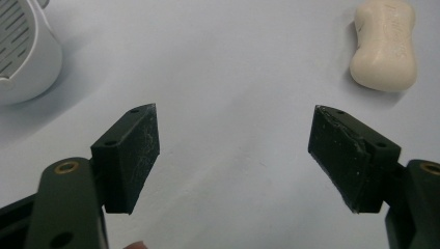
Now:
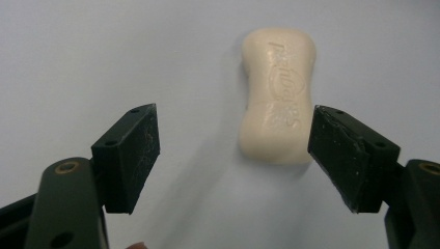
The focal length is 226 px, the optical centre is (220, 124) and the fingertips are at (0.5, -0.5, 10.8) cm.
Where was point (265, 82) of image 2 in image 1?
[379, 28]
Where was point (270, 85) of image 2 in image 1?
[384, 30]
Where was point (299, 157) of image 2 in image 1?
[404, 82]
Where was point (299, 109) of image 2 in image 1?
[405, 48]
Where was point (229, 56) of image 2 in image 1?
[339, 21]
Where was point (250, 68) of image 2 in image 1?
[365, 22]
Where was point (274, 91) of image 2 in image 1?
[387, 34]
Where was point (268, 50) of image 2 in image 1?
[383, 9]
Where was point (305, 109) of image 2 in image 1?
[409, 49]
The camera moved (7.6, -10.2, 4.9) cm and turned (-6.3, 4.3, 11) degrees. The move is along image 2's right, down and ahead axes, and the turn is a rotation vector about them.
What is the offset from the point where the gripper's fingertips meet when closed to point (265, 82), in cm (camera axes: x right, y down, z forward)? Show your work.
Same point in image 1: (379, 28)
Lens distortion: small
Without the rotation = (379, 28) rotated by (6.3, -4.3, -11) degrees = (340, -26)
Parallax in y = -26 - 82 = -108 px
Pixels from centre = -26 - 124 = -150 px
Depth = (focal length * move down - pixels from centre * move ahead) / parallax = (226 * (-10.2) - (-150) * 4.9) / (-108) = (-2305.2 - (-735)) / (-108) = -1570.2 / (-108) = 14.5 cm
Right of the camera = (x - centre x) * depth / focal length = (265 - 220) * 14.5 / 226 = 2.9 cm
Down from the camera = (y - centre y) * depth / focal length = (82 - 124) * 14.5 / 226 = -2.7 cm
From the fingertips = (right, down, depth) - fingertips = (2.9, -2.7, 14.5) - (0.5, -0.5, 10.8) = (2.4, -2.2, 3.7) cm
Between the fingers? no
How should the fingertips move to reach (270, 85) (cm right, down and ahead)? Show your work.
Same point in image 1: (384, 30)
Lens distortion: small
Without the rotation = (384, 30) rotated by (6.3, -4.3, -11) degrees = (345, -24)
Parallax in y = -24 - 85 = -109 px
Pixels from centre = -24 - 124 = -148 px
Depth = (focal length * move down - pixels from centre * move ahead) / parallax = (226 * (-10.2) - (-148) * 4.9) / (-109) = (-2305.2 - (-725.2)) / (-109) = -1580 / (-109) = 14.5 cm
Right of the camera = (x - centre x) * depth / focal length = (270 - 220) * 14.5 / 226 = 3.2 cm
Down from the camera = (y - centre y) * depth / focal length = (85 - 124) * 14.5 / 226 = -2.5 cm
From the fingertips = (right, down, depth) - fingertips = (3.2, -2.5, 14.5) - (0.5, -0.5, 10.8) = (2.7, -2.0, 3.7) cm
Between the fingers? no
